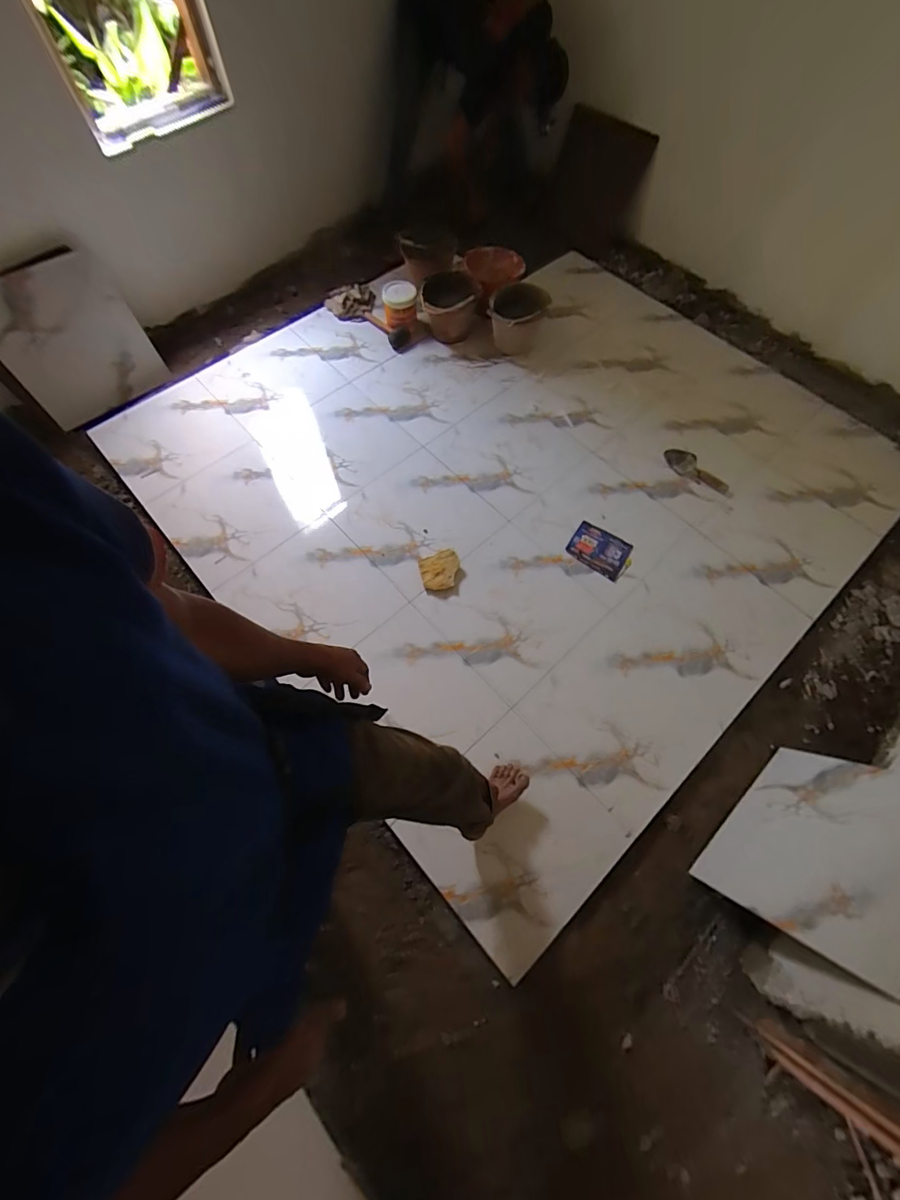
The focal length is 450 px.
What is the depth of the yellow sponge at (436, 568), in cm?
157.7
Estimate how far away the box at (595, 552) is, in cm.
166.8
